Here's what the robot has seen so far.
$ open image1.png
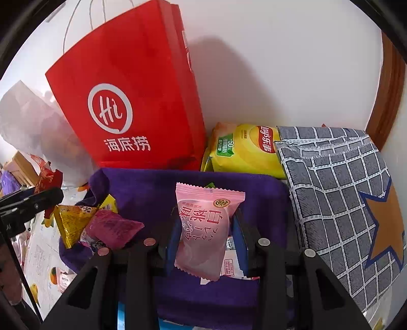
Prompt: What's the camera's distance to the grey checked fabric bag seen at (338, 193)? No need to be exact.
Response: The camera depth at the grey checked fabric bag seen at (338, 193) is 0.18 m.

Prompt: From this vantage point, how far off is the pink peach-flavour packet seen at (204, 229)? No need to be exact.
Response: In camera coordinates, the pink peach-flavour packet seen at (204, 229) has a depth of 0.10 m.

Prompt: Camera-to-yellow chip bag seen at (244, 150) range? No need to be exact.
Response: Looking through the camera, the yellow chip bag seen at (244, 150) is about 0.25 m away.

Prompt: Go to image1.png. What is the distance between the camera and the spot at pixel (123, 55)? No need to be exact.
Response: The distance from the camera to the spot at pixel (123, 55) comes out to 0.11 m.

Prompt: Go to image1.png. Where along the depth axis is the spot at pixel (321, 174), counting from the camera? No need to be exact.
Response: The spot at pixel (321, 174) is at a depth of 0.21 m.

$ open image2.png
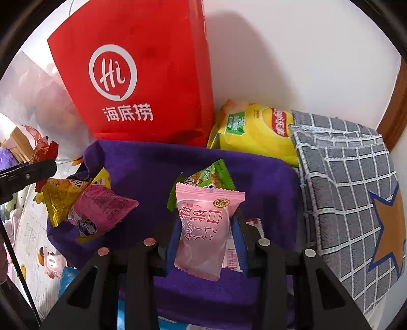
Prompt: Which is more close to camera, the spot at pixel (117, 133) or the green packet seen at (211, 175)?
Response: Out of the spot at pixel (117, 133) and the green packet seen at (211, 175), closest to the camera is the green packet seen at (211, 175).

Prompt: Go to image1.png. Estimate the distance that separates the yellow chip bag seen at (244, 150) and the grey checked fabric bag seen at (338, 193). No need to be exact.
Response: Between the yellow chip bag seen at (244, 150) and the grey checked fabric bag seen at (338, 193), the distance is 0.18 m.

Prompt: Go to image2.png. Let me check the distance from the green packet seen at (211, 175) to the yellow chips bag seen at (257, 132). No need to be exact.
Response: distance from the green packet seen at (211, 175) to the yellow chips bag seen at (257, 132) is roughly 0.11 m

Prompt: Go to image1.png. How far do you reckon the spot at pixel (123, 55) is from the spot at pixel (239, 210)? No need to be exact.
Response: The spot at pixel (239, 210) lies at a distance from the spot at pixel (123, 55) of about 0.19 m.

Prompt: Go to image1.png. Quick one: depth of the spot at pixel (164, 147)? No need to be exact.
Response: The distance from the camera to the spot at pixel (164, 147) is 0.22 m.

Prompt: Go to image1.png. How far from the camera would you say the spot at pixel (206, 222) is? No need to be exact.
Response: The range from the camera to the spot at pixel (206, 222) is 0.10 m.

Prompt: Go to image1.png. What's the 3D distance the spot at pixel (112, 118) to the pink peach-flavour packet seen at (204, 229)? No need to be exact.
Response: The real-world distance between the spot at pixel (112, 118) and the pink peach-flavour packet seen at (204, 229) is approximately 0.19 m.

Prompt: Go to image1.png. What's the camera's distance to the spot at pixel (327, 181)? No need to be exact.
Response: The estimated depth of the spot at pixel (327, 181) from the camera is 0.20 m.

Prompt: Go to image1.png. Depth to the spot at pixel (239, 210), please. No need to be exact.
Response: The spot at pixel (239, 210) is at a depth of 0.11 m.

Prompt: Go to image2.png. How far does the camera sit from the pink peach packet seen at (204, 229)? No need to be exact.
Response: The pink peach packet seen at (204, 229) has a depth from the camera of 0.10 m.

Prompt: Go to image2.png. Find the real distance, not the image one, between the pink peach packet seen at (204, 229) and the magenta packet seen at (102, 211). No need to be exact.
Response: A straight line from the pink peach packet seen at (204, 229) to the magenta packet seen at (102, 211) would be 0.13 m long.

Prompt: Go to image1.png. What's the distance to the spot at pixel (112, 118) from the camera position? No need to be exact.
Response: The camera is separated from the spot at pixel (112, 118) by 0.18 m.

